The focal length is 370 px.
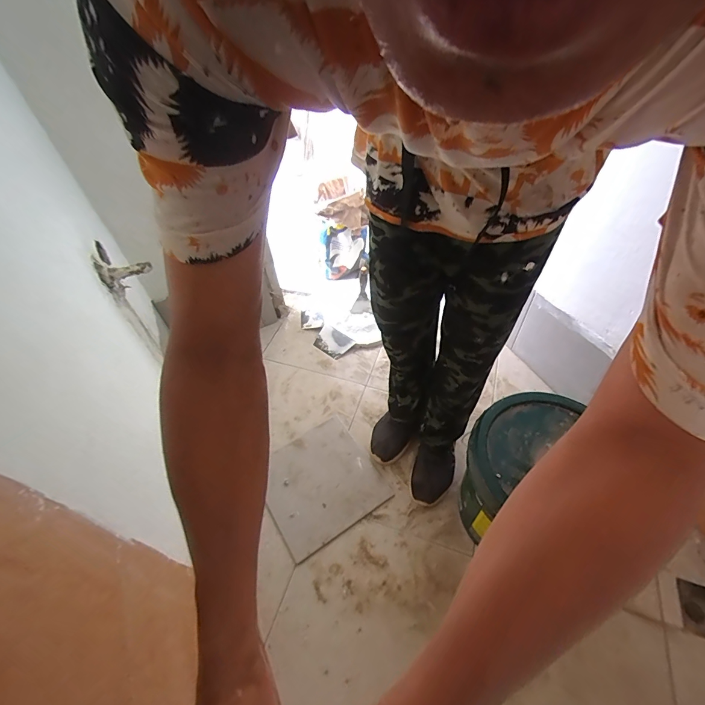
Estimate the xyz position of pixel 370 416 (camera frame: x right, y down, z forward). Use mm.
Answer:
(61, 212, 1221)

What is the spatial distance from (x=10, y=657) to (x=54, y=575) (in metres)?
0.074

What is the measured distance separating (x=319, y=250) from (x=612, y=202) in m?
1.199

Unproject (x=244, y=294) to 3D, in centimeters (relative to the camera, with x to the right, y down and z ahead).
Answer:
(-8.4, -4.5, 28.6)

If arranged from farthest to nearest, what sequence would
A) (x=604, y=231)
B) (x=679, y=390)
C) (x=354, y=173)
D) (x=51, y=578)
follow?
(x=354, y=173) → (x=604, y=231) → (x=51, y=578) → (x=679, y=390)

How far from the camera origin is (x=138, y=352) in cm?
87.5

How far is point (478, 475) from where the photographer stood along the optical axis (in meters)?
0.719

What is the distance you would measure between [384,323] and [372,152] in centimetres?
34.4

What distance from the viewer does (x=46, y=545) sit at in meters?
0.309

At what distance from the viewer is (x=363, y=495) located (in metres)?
1.036

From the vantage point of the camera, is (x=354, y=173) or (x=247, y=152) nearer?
(x=247, y=152)

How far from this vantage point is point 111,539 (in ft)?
1.336

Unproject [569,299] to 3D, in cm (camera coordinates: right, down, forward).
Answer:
(62.5, -15.3, 105.3)

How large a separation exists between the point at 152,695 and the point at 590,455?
0.464 metres

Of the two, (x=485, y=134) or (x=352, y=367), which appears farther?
(x=352, y=367)

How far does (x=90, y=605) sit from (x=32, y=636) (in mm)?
81

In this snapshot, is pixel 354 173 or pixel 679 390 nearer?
pixel 679 390

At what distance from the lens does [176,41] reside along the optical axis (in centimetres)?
16.4

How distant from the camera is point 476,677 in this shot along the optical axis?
211 millimetres

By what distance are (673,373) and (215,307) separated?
0.930 feet

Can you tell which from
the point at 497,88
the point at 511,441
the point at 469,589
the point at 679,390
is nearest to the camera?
the point at 497,88

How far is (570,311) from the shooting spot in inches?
42.99

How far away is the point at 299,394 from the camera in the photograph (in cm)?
125.5
